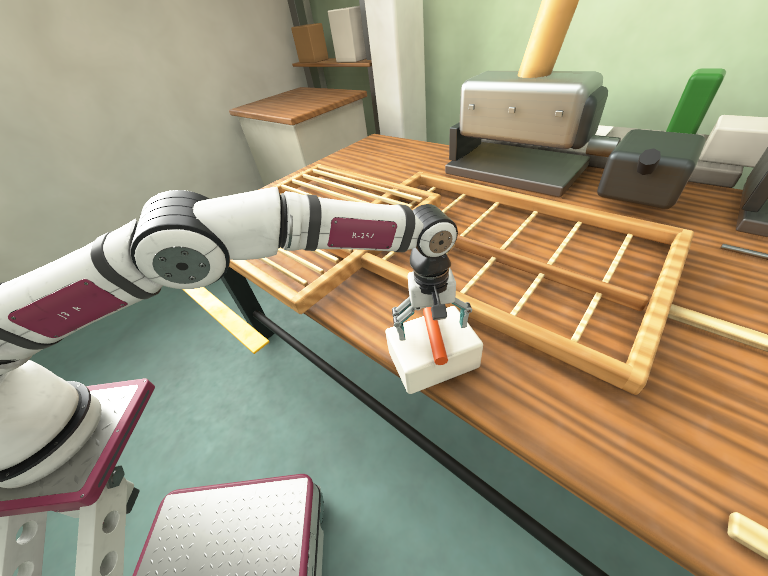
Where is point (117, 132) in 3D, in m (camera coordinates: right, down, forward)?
(-1.640, -0.957, 1.980)

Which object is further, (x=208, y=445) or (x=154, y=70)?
(x=154, y=70)

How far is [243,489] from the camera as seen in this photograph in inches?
43.51

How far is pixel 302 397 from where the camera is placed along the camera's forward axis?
5.282 feet

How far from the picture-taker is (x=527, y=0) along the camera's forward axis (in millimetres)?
1687

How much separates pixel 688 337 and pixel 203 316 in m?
2.36

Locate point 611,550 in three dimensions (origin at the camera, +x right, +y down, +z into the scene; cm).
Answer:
(74.9, 86.4, 105.9)

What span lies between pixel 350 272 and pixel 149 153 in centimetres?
204.4

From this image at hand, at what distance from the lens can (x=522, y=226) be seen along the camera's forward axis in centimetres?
105.6

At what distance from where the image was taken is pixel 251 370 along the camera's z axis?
5.806ft

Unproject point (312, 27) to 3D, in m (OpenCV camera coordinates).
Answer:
(-0.509, -1.855, 2.292)

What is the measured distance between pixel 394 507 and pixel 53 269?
4.177ft

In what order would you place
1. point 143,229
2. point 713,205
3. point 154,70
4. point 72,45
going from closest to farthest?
point 143,229 → point 713,205 → point 72,45 → point 154,70

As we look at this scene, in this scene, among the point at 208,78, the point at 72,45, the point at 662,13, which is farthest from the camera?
the point at 208,78

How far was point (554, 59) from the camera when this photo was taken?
1154mm

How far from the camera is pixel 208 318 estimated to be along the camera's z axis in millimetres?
2123

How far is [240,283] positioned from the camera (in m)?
1.64

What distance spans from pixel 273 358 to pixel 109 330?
1263 mm

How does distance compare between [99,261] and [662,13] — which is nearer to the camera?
[99,261]

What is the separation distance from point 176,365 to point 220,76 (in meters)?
1.99

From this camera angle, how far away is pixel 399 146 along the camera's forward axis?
185.9cm

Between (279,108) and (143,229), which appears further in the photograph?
(279,108)

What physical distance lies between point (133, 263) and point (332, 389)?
1361 millimetres
